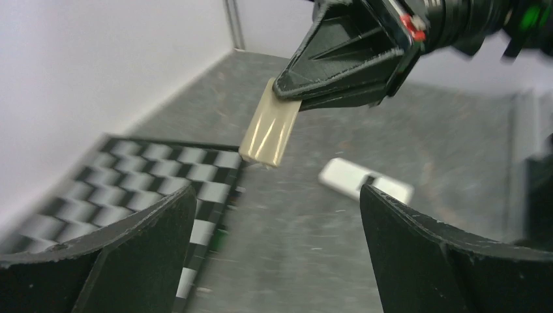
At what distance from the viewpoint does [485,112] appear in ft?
1.810

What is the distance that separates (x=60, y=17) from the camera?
1.559 feet

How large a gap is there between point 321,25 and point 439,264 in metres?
0.168

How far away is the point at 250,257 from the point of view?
1.290ft

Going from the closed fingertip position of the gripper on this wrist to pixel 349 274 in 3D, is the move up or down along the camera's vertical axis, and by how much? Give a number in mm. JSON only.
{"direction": "down", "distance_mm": 134}

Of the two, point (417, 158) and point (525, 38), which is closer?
point (525, 38)

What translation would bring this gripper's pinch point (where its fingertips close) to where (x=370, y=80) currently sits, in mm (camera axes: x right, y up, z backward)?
(59, 68, -31)

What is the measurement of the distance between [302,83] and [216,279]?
12.14 inches

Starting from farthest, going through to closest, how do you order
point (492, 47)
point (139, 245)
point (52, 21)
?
point (492, 47) → point (52, 21) → point (139, 245)

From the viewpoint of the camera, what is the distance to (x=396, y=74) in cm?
18.5

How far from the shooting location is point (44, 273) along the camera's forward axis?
0.059 m

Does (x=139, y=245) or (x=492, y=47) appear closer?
(x=139, y=245)

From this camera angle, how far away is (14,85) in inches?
17.70

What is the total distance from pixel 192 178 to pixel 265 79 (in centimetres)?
34.8

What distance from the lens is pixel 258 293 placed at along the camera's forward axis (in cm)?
36.0

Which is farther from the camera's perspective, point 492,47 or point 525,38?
point 492,47

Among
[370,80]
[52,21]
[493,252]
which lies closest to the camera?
[493,252]

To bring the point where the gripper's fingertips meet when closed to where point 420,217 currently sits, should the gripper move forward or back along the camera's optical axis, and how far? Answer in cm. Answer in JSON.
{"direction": "back", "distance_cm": 4.8}

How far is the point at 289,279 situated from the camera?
0.368m

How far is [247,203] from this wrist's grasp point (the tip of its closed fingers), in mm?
316

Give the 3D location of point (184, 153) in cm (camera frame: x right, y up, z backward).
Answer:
(-17.7, 0.7, -51.8)

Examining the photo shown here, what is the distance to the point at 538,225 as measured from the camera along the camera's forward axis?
14.84 inches

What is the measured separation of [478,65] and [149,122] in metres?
0.721

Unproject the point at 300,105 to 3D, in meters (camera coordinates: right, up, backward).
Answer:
(0.013, 0.033, -0.177)

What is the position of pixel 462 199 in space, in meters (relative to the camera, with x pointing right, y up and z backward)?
(0.275, -0.064, -0.425)

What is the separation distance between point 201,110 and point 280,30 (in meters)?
0.324

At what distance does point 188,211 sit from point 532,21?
0.269m
